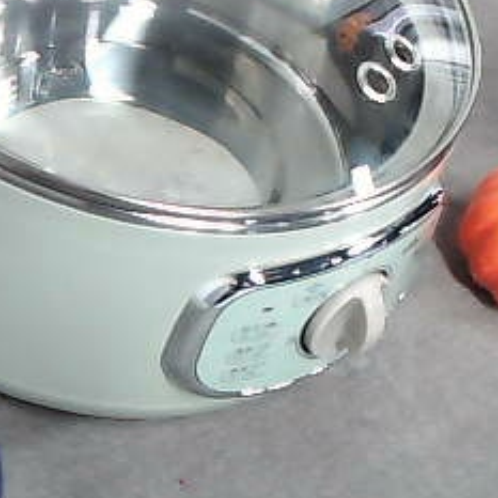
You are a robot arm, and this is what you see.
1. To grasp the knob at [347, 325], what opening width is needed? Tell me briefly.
About 3.3 cm, judging by the image.
